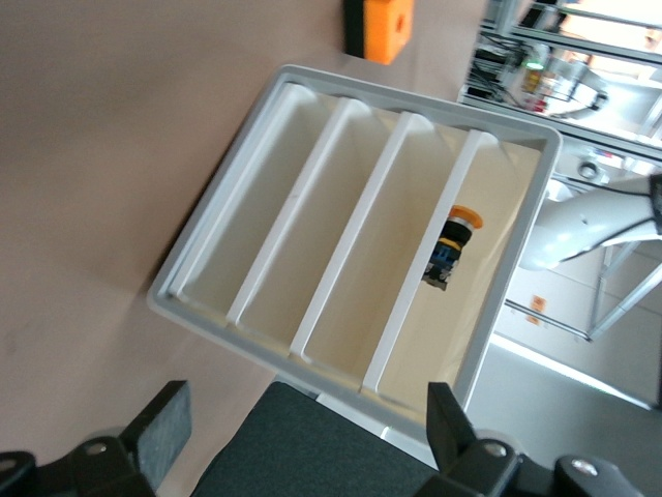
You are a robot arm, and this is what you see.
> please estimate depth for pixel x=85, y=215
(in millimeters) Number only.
295
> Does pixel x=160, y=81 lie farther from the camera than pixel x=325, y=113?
no
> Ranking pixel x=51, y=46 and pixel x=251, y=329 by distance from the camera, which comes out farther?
pixel x=251, y=329
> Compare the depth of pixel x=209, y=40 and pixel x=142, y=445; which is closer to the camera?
pixel x=142, y=445
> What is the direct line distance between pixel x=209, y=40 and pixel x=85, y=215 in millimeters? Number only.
175
